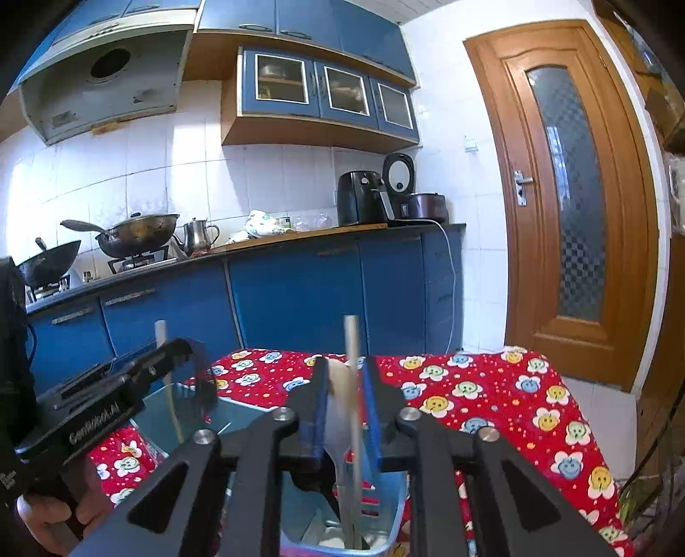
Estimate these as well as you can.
What distance is point x=486, y=298 from the camera at? Roughly is fine. Reply in plain English.
=> Approximately 133 cm.
Does the camera see point x=299, y=255 from a shorter distance than point x=138, y=374? Answer yes or no.
=> No.
What's the depth to point x=499, y=444? Roughly is fine. Reply in plain English.
=> I'd estimate 6 cm.
How far away does point x=186, y=345 sit from the point where this was shot? Roughly is fine. Reply in plain English.
=> Roughly 15 cm.
